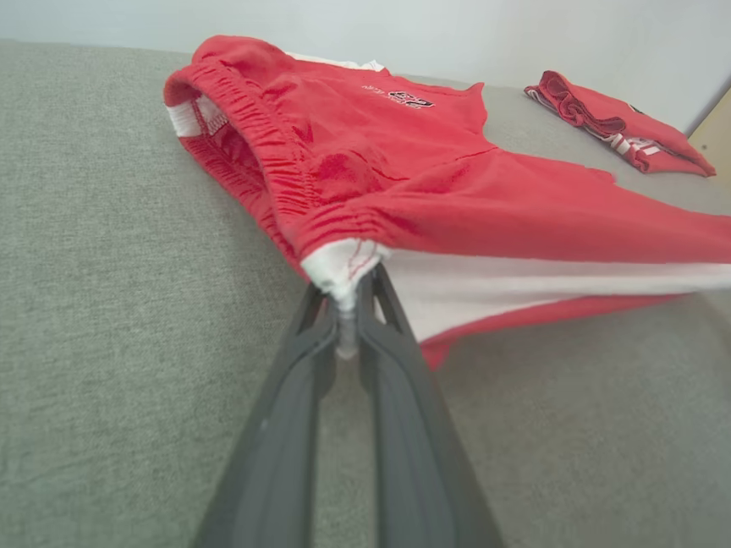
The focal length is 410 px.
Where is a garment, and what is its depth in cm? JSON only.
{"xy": [655, 147], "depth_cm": 43.8}
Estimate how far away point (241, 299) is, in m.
0.170
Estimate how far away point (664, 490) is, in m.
0.174
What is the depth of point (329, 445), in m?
0.143
